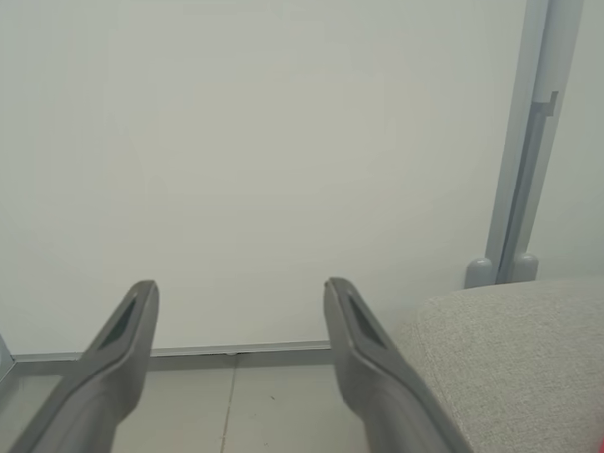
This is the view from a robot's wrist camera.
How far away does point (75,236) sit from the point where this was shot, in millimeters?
About 669 millimeters from the camera.
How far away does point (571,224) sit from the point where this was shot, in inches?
Its depth is about 29.2 inches.
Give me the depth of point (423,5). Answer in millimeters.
Looks like 583 millimeters.
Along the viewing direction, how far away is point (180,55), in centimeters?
The camera is 57.2 centimeters from point (180,55).
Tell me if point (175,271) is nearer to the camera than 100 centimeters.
yep
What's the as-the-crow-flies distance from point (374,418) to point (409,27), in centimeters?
About 61.1 centimeters apart.
